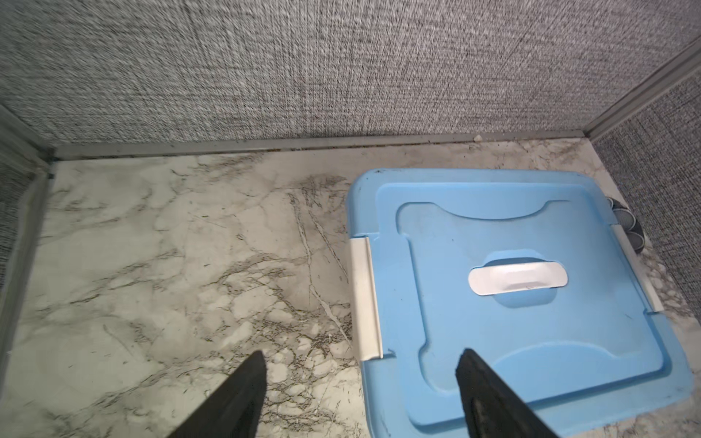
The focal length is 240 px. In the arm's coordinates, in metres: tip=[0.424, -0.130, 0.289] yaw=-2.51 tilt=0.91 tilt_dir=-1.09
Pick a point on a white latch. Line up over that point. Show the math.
White latch: pixel (366, 296)
Where the gripper would land: (318, 351)
Gap right in the image ≈ 0.027 m
Gap up in the image ≈ 0.042 m
Image right, in the arm's axes = (cos(yaw), sin(yaw)) = (cos(-2.51), sin(-2.51)) = (-0.807, -0.590)
Image up, in the arm's axes = (-sin(yaw), cos(yaw)) = (0.590, -0.807)
Move = gap right × image right + gap up × image up = 0.027 × (-0.807, -0.590) + 0.042 × (0.590, -0.807) = (0.003, -0.050) m
Target = tip + move = (0.424, -0.130) + (0.003, -0.050) = (0.427, -0.180) m
Length of the move = √(0.003² + (-0.050)²) = 0.050 m
Lined up to begin with (within 0.02 m)? 0.050 ≥ 0.02, so no
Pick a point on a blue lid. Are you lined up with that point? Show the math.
Blue lid: pixel (512, 303)
Where the gripper would land: (318, 351)
Gap right in the image ≈ 0.168 m
Gap up in the image ≈ 0.040 m
Image right, in the arm's axes = (cos(yaw), sin(yaw)) = (cos(-2.51), sin(-2.51)) = (-0.807, -0.590)
Image up, in the arm's axes = (-sin(yaw), cos(yaw)) = (0.590, -0.807)
Move = gap right × image right + gap up × image up = 0.168 × (-0.807, -0.590) + 0.040 × (0.590, -0.807) = (-0.112, -0.131) m
Target = tip + move = (0.424, -0.130) + (-0.112, -0.131) = (0.312, -0.261) m
Length of the move = √((-0.112)² + (-0.131)²) = 0.172 m
Lined up (within 0.02 m)? 0.172 ≥ 0.02, so no
